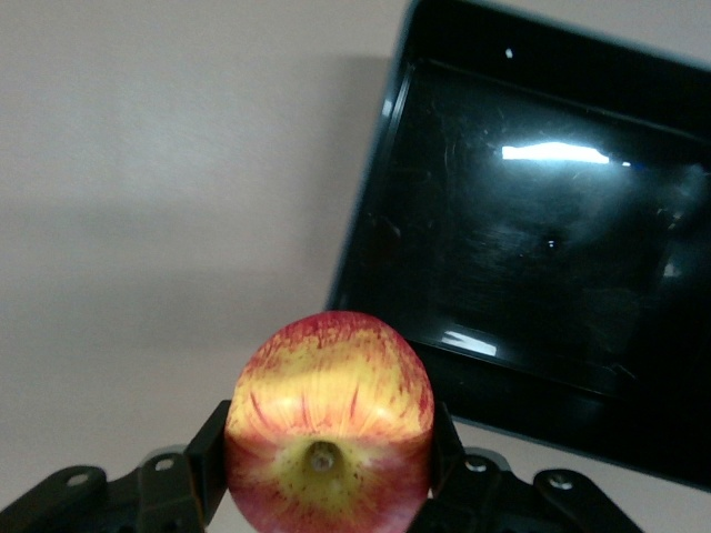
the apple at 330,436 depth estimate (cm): 11.9
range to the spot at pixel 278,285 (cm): 37.4
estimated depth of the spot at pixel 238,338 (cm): 38.7
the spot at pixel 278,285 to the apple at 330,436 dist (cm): 26.4
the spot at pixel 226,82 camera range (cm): 34.2
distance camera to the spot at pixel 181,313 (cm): 38.6
